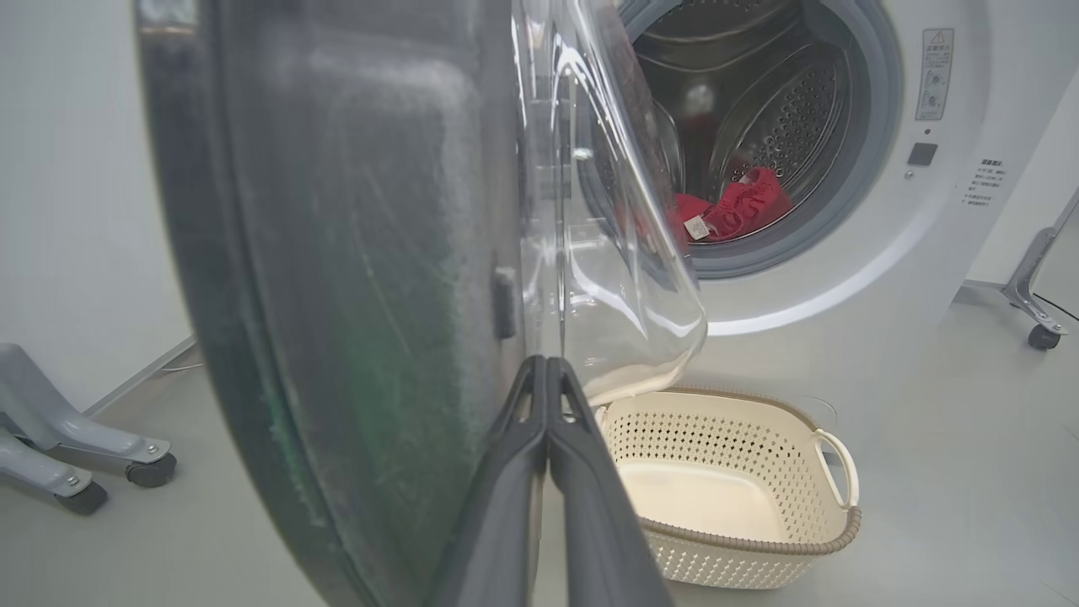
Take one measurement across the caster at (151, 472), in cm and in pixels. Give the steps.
Actual size ≈ 7.2 cm
Edge pixels: (127, 478), (175, 467)
Size in pixels = √((175 − 127)² + (478 − 467)²) = 49 px
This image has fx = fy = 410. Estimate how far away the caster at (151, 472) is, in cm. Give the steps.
Depth = focal length × actual size ÷ size in pixels = 410 × 7.2 ÷ 49 = 60.2 cm
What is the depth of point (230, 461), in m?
0.623
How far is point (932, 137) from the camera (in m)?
0.367
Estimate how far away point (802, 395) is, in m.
0.534
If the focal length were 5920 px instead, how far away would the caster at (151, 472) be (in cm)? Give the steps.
Depth = focal length × actual size ÷ size in pixels = 5920 × 7.2 ÷ 49 = 869.9 cm
